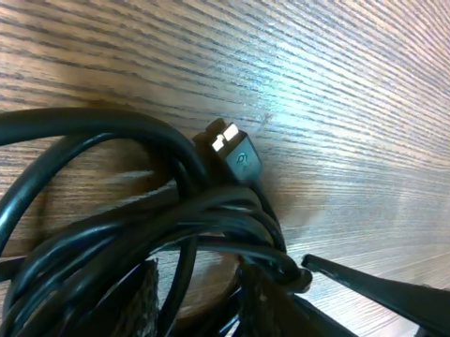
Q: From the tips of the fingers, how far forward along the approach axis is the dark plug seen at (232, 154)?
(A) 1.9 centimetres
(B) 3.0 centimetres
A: B
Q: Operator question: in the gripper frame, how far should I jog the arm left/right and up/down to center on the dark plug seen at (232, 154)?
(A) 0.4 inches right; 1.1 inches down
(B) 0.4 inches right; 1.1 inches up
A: B
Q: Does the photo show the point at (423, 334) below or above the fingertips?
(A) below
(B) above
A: A
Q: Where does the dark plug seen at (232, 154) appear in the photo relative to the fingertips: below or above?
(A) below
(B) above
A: B
